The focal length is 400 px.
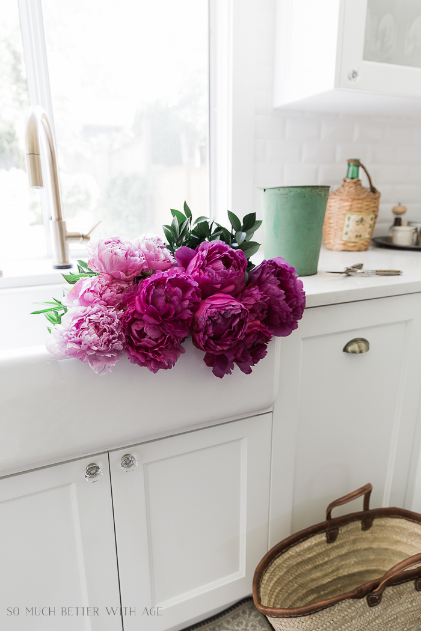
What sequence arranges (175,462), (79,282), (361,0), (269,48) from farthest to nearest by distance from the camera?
(269,48) > (361,0) > (175,462) > (79,282)

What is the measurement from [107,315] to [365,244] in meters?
1.12

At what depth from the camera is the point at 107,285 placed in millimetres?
655

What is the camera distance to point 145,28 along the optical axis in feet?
4.11

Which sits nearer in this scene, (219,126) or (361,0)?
(361,0)

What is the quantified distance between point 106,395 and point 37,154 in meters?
0.64

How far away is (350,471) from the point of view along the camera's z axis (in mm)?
1104

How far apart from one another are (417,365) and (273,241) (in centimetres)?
54

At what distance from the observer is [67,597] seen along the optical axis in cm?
79

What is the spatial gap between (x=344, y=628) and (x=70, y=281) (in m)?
0.91

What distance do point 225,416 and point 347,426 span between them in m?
0.43

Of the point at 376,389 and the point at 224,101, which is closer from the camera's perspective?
the point at 376,389

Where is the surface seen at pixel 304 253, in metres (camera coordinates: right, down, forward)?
(0.25, -0.16, 1.03)

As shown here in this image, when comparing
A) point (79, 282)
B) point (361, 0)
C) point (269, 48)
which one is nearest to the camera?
point (79, 282)

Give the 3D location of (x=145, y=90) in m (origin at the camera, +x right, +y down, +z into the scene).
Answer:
(-0.21, -0.74, 1.29)

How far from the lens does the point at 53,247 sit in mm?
1136

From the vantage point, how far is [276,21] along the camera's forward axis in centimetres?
129

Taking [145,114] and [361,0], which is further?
[145,114]

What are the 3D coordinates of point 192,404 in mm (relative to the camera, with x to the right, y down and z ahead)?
(-34, 171, 757)

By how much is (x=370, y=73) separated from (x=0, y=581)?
1474 mm

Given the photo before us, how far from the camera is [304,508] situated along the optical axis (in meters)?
1.05

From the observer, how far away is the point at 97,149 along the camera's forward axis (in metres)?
1.29

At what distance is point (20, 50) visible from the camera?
1144 mm
